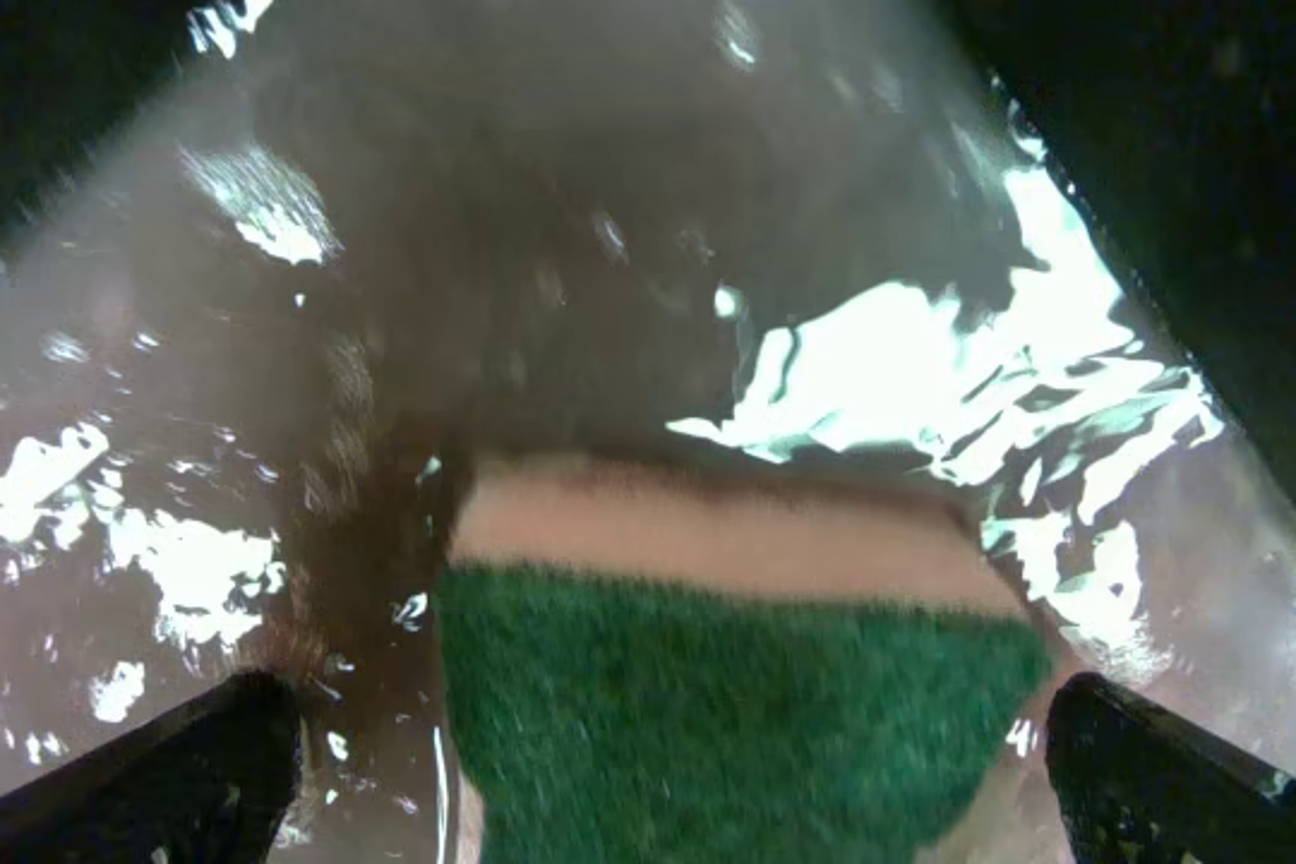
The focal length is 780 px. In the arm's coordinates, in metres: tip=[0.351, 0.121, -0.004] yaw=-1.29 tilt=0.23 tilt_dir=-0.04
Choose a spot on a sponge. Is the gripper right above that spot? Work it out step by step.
Sponge: pixel (730, 697)
Where the gripper would land: (667, 710)
Error right in the image: about 0.007 m
Error up in the image: about 0.006 m
Image right, in the arm's axes = (cos(yaw), sin(yaw)) = (cos(-1.29), sin(-1.29)) = (0.277, -0.961)
Image up, in the arm's axes = (-sin(yaw), cos(yaw)) = (0.961, 0.277)
Move = error right * image right + error up * image up = 0.007 * (0.277, -0.961) + 0.006 * (0.961, 0.277) = (0.008, -0.005) m
New position = tip + move = (0.351, 0.121) + (0.008, -0.005) = (0.359, 0.116) m
Distance to move = sqrt(0.008^2 + (-0.005)^2) = 0.009 m
Lined up (within 0.02 m)? 0.009 < 0.02, so yes
